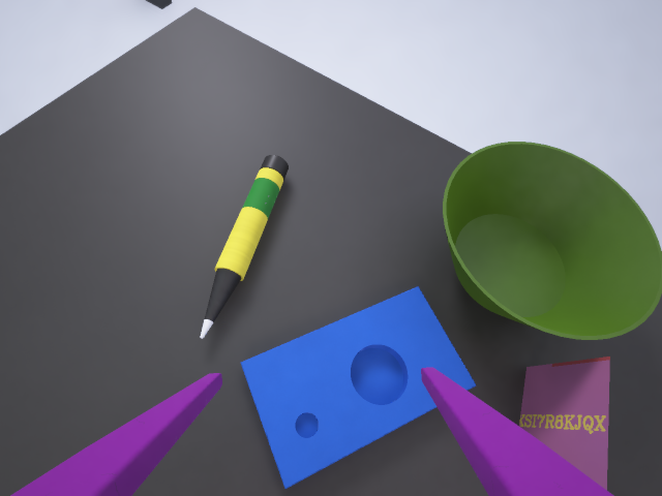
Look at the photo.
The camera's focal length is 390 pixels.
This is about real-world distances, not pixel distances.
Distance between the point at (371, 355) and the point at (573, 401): 9.7 cm
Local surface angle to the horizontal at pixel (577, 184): 63°
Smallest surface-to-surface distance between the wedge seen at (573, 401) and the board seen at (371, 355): 3.0 cm
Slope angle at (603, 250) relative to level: 63°
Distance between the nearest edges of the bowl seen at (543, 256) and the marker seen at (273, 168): 10.1 cm
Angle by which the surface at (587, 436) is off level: 78°
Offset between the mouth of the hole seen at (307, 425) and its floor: 0.4 cm
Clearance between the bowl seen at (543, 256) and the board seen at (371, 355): 2.3 cm
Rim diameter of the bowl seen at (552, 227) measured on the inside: 11.6 cm
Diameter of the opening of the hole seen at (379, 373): 3.0 cm
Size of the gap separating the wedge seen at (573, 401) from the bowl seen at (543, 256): 0.8 cm
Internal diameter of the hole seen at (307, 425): 1.1 cm
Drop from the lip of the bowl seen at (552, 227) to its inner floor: 4.3 cm
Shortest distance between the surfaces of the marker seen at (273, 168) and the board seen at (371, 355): 2.4 cm
